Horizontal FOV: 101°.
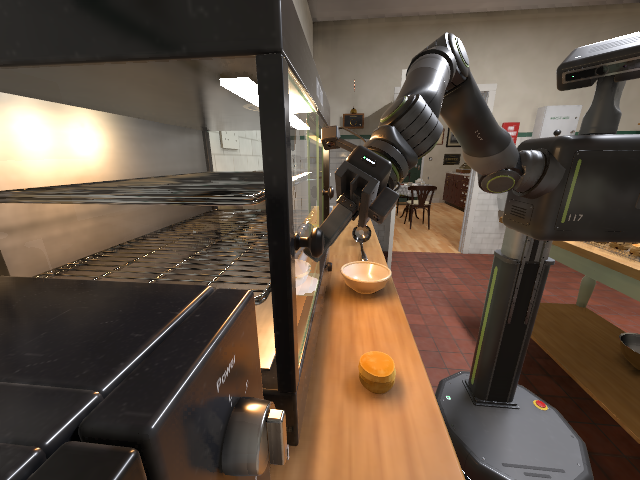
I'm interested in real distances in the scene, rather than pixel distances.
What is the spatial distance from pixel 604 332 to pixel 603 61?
1.815 meters

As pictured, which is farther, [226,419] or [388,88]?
[388,88]

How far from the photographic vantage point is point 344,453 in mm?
335

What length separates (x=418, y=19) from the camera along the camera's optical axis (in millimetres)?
2902

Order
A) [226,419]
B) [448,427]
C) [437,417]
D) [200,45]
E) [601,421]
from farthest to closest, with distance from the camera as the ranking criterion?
[601,421] → [448,427] → [437,417] → [200,45] → [226,419]

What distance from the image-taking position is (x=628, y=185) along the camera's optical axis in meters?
0.633

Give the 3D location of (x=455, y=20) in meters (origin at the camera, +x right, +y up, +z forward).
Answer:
(1.488, 2.411, 2.871)

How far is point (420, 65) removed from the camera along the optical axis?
1.377 ft

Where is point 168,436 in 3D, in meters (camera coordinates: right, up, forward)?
(-0.060, -0.077, 0.103)

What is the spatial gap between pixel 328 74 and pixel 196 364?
366.2cm

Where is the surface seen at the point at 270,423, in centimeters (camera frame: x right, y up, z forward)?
(-2.9, -10.9, 15.5)

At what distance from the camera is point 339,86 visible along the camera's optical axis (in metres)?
3.177

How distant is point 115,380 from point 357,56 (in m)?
3.727

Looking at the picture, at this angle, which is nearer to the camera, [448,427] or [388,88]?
[448,427]

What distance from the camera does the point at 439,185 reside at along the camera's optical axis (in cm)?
761.5

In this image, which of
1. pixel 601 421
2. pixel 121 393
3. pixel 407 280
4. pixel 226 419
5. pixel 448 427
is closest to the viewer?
pixel 121 393

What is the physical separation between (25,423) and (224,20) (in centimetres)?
26.0

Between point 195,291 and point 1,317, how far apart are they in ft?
0.354

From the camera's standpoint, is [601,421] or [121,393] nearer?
[121,393]

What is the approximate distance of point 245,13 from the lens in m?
0.198

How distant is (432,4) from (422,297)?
2978 millimetres

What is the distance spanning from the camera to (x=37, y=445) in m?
0.088

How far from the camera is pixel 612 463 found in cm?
112.7
